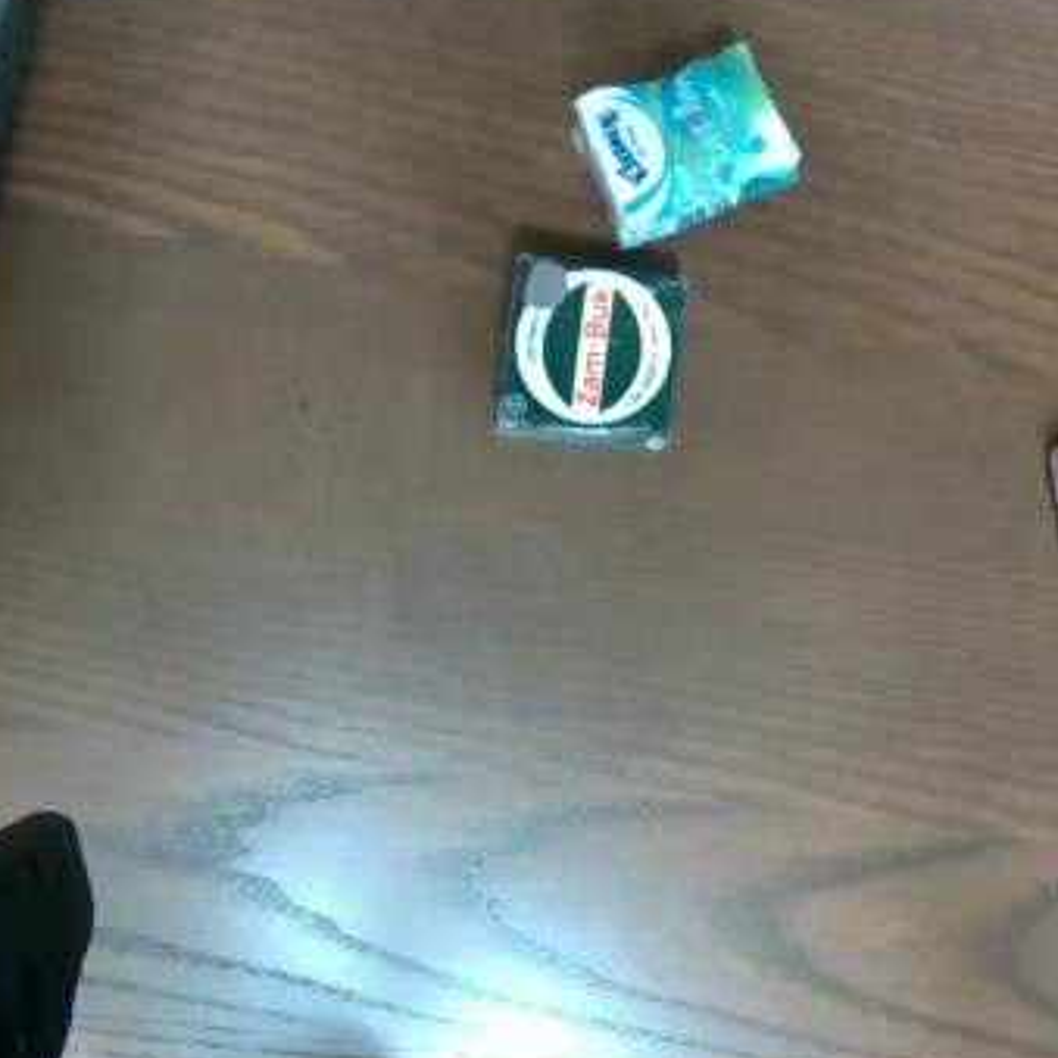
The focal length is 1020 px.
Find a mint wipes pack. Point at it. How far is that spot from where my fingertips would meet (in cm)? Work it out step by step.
Where the fingertips would meet: pixel (559, 875), depth ≈ 9.5 cm
Mint wipes pack: pixel (681, 138), depth ≈ 35.7 cm
Ahead = object depth - fingertip depth = 35.7 - 9.5 = 26.2 cm
Right of the fingertips ≈ 4.0 cm
Down from the fingertips ≈ -16.7 cm
Distance = sqrt(ahead^2 + right^2 + down^2) = sqrt(26.2^2 + 4.0^2 + (-16.7)^2) = 31.3 cm
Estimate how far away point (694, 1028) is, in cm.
37.2
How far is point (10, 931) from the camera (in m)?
0.08
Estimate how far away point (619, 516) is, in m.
0.38
